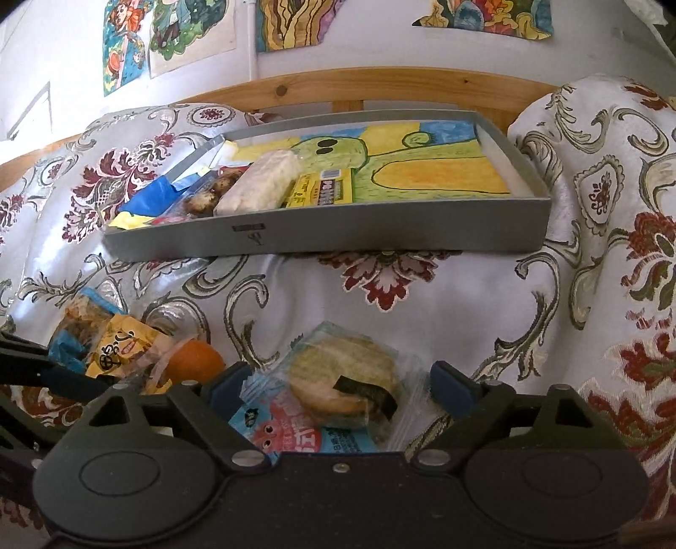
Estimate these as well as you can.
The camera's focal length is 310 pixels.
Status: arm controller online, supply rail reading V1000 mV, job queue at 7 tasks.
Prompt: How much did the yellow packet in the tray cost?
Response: I can't tell from the photo.

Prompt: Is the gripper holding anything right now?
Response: It doesn't look like it's gripping anything, though a clear-wrapped round biscuit sits between its open jaws.

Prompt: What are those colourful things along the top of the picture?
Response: They are colourful drawings or paintings put up on the white wall.

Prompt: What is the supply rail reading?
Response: The supply rail is reading V1000 mV.

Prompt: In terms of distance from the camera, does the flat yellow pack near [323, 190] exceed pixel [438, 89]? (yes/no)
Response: No.

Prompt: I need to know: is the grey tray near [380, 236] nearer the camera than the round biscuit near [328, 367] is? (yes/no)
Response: No.

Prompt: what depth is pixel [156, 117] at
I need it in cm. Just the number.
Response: 35.8

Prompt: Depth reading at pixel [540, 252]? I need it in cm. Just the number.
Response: 15.9

